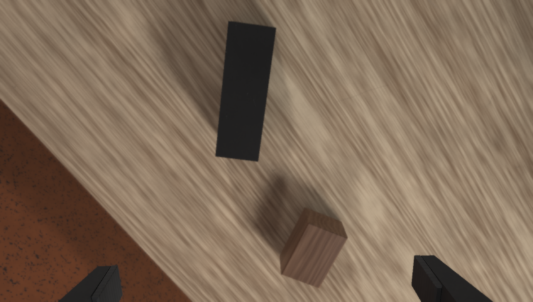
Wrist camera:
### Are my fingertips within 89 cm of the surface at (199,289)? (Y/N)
Y.

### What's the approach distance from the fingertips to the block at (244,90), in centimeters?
Still 23.8 cm.

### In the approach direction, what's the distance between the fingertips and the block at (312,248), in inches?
10.4 in ahead.

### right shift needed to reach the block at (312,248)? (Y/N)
Y.

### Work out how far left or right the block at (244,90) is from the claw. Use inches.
About 0.6 in to the left.

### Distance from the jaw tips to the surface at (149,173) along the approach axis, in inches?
The surface at (149,173): 11.9 in.

